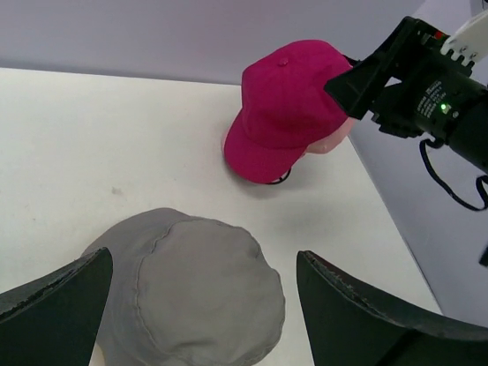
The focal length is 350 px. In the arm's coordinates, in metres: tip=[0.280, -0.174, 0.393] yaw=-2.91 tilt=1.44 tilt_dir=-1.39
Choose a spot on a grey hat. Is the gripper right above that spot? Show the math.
Grey hat: pixel (192, 300)
Where the gripper would land: (126, 339)
Error right in the picture ≈ 0.045 m
Error up in the picture ≈ 0.028 m
Picture right, in the arm's axes = (cos(yaw), sin(yaw)) = (cos(-2.91), sin(-2.91)) = (-0.973, -0.230)
Picture up, in the arm's axes = (-sin(yaw), cos(yaw)) = (0.230, -0.973)
Move = error right × picture right + error up × picture up = 0.045 × (-0.973, -0.230) + 0.028 × (0.230, -0.973) = (-0.037, -0.038) m
Target = tip + move = (0.280, -0.174) + (-0.037, -0.038) = (0.243, -0.212) m
Length of the move = √((-0.037)² + (-0.038)²) = 0.053 m
Lined up (within 0.02 m)? 0.053 ≥ 0.02, so no
